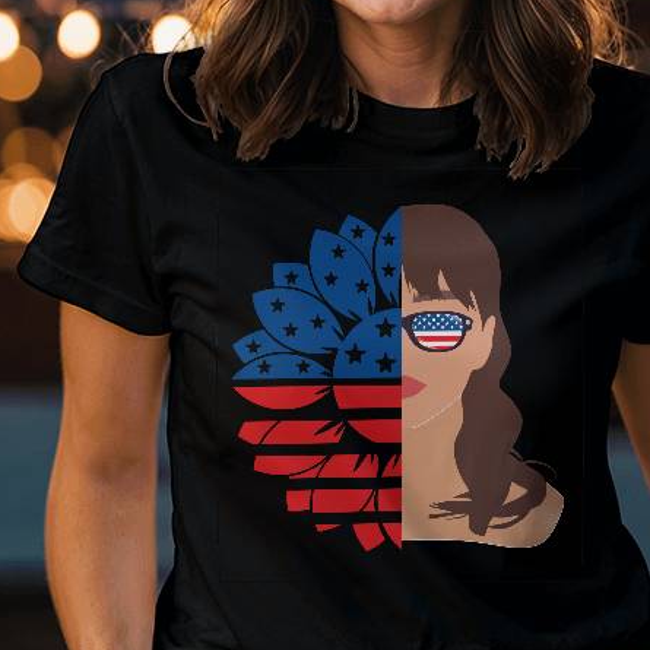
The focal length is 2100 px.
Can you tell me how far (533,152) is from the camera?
1.50 meters

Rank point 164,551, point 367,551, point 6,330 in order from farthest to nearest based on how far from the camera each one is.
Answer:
point 6,330 > point 164,551 > point 367,551

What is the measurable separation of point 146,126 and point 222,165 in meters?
0.07

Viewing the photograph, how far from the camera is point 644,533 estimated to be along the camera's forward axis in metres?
7.93

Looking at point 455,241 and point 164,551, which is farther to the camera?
point 164,551

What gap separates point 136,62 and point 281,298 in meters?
0.21

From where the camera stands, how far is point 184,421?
1533 millimetres

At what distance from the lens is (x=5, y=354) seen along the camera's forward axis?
16509 mm

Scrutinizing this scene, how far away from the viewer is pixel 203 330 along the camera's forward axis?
4.92 ft

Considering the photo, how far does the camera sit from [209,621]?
4.99ft

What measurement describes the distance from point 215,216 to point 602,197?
281 mm

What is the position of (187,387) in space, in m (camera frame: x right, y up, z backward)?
(-0.10, -0.05, -1.52)

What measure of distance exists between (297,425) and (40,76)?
1445 cm

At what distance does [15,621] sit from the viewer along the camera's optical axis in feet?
17.0

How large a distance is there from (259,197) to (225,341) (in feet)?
0.34

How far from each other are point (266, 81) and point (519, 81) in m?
0.18

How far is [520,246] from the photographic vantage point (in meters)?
1.50

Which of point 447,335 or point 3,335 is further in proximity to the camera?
point 3,335

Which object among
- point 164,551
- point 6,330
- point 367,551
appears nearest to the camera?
point 367,551

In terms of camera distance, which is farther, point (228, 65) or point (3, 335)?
point (3, 335)

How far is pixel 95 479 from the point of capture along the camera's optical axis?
1.59 meters

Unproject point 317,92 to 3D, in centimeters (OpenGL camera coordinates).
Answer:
(-1, 17, -154)

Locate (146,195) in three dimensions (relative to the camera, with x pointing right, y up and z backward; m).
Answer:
(-0.13, 0.09, -1.51)
